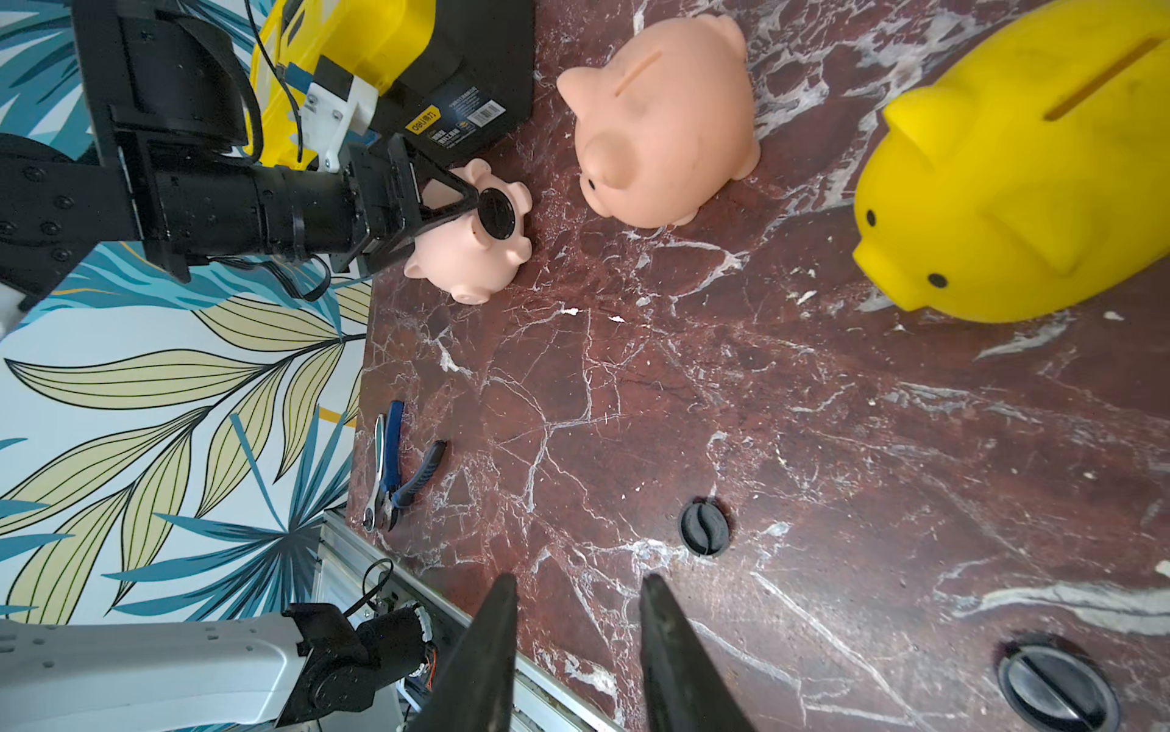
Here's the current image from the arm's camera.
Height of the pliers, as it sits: 2.2 centimetres
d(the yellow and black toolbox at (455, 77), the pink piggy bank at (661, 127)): 25.0 centimetres
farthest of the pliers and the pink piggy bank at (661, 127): The pliers
